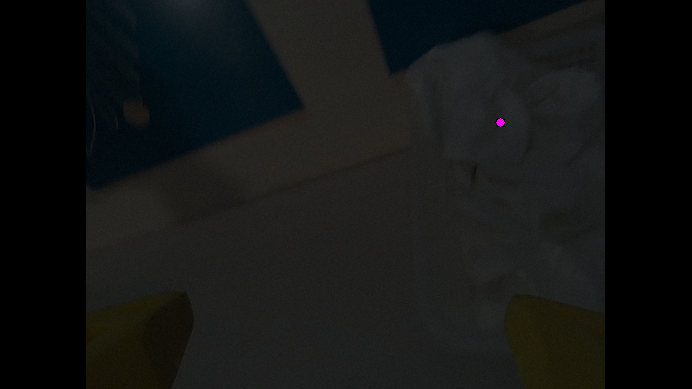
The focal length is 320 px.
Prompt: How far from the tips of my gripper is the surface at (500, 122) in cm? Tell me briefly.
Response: Measured at the fingertips, my distance to the surface at (500, 122) is 29.8 cm.

